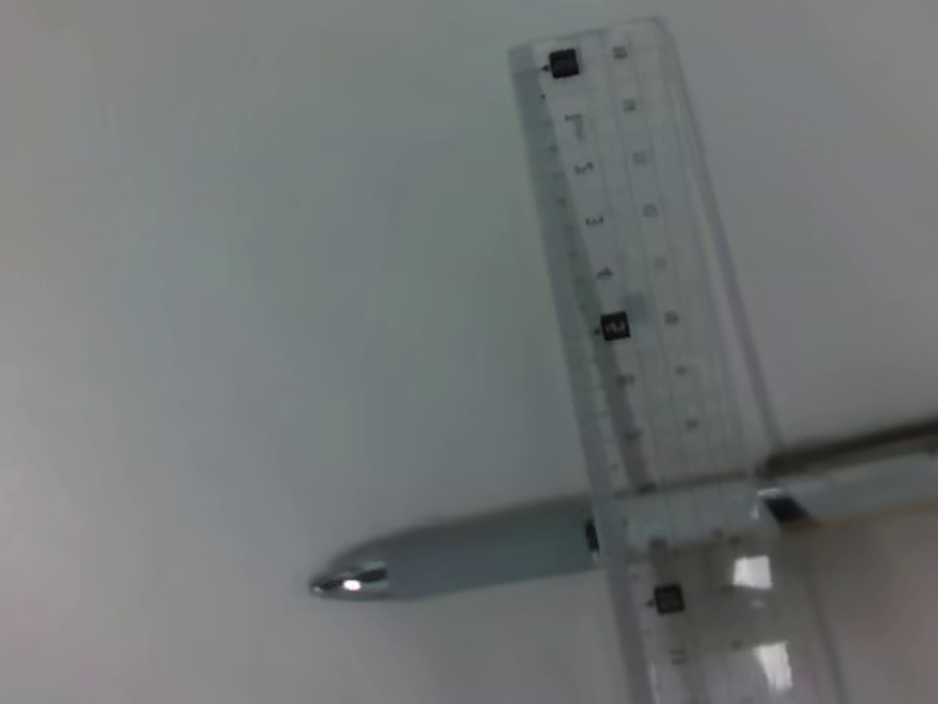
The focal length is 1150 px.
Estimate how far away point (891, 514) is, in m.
0.22
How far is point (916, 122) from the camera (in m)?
0.22
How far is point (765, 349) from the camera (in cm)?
22.1
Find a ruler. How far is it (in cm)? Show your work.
Pixel: (714, 617)
Edges: (574, 396), (755, 354)
Size in the image = sqrt((755 - 574)^2 + (396 - 354)^2) = 186 px
Real size: about 3.6 cm
Depth = focal length * real size / size in the image = 1150 * 3.6 / 186 = 22.3 cm
